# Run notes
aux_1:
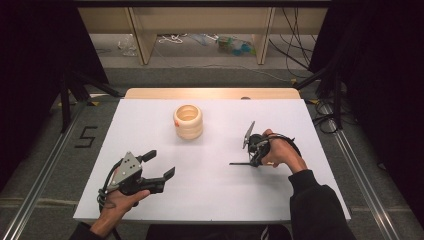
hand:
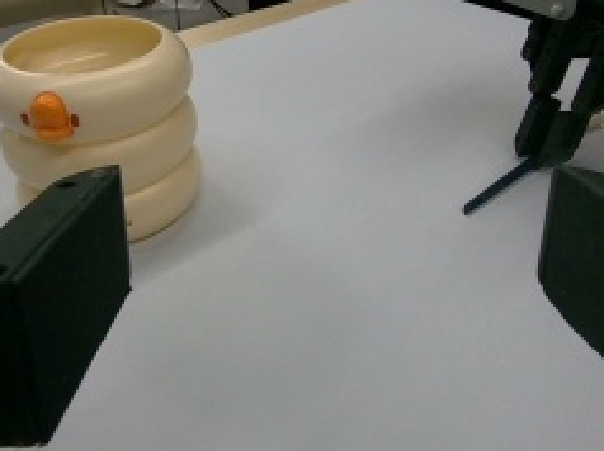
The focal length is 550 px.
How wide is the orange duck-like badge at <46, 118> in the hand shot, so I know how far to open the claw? approximately 2.2 centimeters
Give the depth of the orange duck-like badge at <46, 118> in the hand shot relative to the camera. approximately 23.9 centimeters
